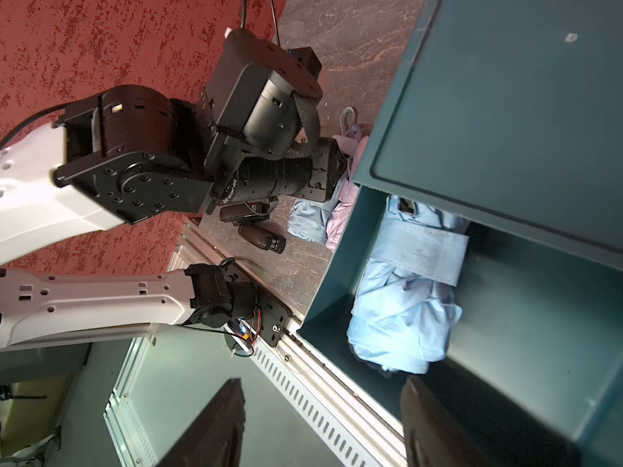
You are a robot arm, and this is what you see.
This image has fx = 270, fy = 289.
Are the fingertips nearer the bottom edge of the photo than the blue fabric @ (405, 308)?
Yes
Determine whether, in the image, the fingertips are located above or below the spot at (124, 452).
Above
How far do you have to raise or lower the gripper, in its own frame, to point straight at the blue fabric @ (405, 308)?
Down: 3.2cm
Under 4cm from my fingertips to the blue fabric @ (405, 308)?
No
